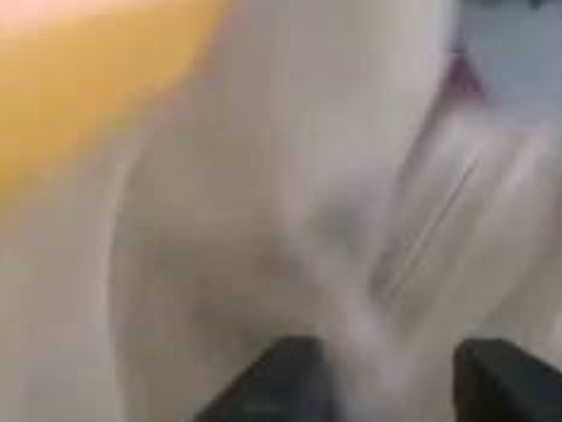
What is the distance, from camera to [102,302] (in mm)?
126

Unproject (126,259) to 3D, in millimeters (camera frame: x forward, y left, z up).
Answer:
(126, 24, -8)

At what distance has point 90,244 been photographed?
131 millimetres

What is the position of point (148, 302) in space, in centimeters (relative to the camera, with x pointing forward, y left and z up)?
(12.2, 2.0, -1.4)

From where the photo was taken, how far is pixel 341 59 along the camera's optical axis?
125 millimetres

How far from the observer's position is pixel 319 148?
4.59 inches

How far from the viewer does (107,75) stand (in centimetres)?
23.7

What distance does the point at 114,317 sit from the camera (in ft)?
0.408

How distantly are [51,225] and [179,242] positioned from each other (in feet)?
0.092

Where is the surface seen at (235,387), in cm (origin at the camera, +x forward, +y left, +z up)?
(8.5, 0.5, -1.9)

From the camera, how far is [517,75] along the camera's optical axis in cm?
175.6

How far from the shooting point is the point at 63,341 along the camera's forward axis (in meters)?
0.124

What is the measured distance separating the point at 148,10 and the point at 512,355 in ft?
0.628

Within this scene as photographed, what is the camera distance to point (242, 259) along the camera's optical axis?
0.115 meters
